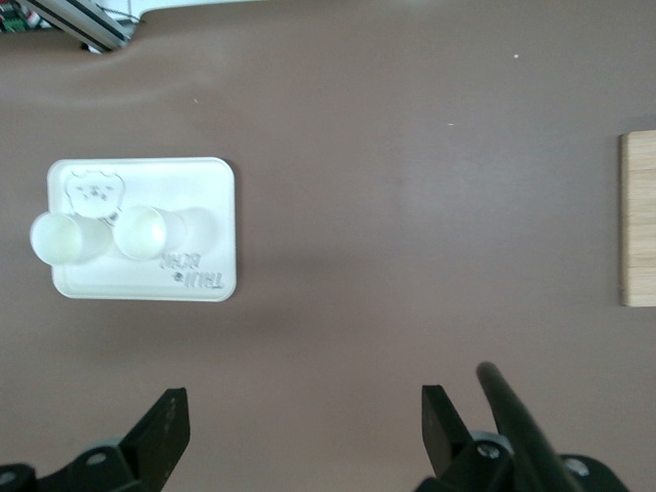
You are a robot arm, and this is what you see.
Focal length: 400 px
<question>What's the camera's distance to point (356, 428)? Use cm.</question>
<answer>61.3 centimeters or so.</answer>
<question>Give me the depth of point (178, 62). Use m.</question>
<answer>Close to 0.600 meters.</answer>
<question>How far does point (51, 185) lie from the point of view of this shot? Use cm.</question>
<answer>The camera is 63.5 centimeters from point (51, 185).</answer>
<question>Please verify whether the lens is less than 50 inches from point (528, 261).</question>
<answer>Yes.</answer>
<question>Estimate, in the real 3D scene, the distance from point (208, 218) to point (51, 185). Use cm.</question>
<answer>26.9 centimeters</answer>
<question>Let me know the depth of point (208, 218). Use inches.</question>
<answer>Estimated at 24.1 inches.</answer>
